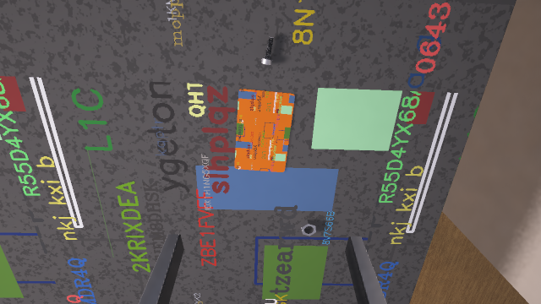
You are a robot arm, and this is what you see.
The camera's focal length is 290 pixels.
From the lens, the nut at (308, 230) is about 34 cm away.
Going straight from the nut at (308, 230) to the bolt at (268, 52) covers 21 cm.
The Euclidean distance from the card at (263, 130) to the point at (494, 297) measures 227 cm.
